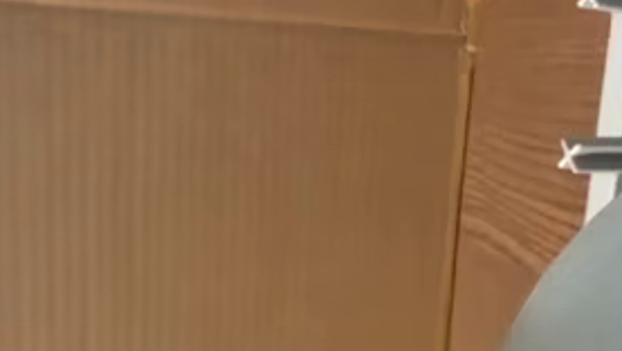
What is the depth value of the brown cardboard wall at (86, 88)? A rough figure will do. Answer: Estimated at 0.40 m.
Let me know the depth of pixel (506, 300). A rough figure will do. Answer: Roughly 0.43 m.
Tell me if pixel (223, 156) is nearer to the camera than 0.2 m. Answer: no
how about pixel (351, 7), is it farther than 0.92 m from the camera Answer: no
What's the camera's distance to pixel (72, 327)? A rough figure will do. Answer: Looks like 0.42 m.
Can you measure the brown cardboard wall at (86, 88) to pixel (279, 122)? A rough figure will do. Answer: Around 0.10 m.
what's the real distance pixel (108, 79) to pixel (223, 156)
A rough figure will do. Answer: Around 0.07 m.
